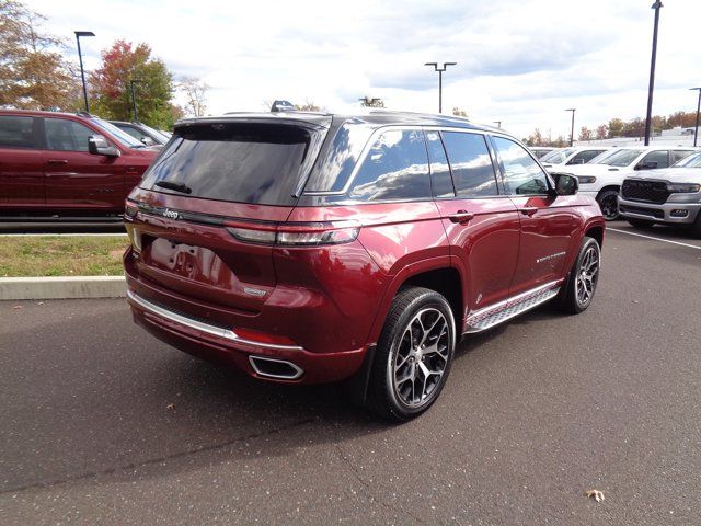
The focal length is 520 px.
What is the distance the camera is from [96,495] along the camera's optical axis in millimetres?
2475

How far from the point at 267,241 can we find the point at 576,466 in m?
2.01

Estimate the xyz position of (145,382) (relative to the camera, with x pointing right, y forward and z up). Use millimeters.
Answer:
(-1416, 3613, -827)

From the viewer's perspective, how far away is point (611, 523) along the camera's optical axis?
238 centimetres

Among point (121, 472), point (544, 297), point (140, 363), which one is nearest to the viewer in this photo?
point (121, 472)

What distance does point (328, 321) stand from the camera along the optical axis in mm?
2646

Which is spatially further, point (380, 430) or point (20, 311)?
point (20, 311)

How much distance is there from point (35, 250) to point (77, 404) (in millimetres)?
4069

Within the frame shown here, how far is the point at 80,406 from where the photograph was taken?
3.29m

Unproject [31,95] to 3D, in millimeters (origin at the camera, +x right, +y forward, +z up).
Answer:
(-13170, 21609, 6890)

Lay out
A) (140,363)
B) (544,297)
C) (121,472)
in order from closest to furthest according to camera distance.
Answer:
(121,472), (140,363), (544,297)

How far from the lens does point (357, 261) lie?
2.69 meters

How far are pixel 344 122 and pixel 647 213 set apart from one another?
1004 cm

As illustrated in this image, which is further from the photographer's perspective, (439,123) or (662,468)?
(439,123)

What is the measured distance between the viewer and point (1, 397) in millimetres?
3379

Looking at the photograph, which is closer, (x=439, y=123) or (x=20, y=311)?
(x=439, y=123)

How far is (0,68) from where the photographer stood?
2030 cm

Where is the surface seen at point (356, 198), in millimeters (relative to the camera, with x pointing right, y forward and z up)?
(32, 2803, 343)

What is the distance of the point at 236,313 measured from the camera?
274 cm

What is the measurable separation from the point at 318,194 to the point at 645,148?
13.4m

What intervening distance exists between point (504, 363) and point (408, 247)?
1.68 meters

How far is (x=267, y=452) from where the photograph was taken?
2.86 meters

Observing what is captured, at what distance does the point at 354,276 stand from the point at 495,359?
1.99 meters
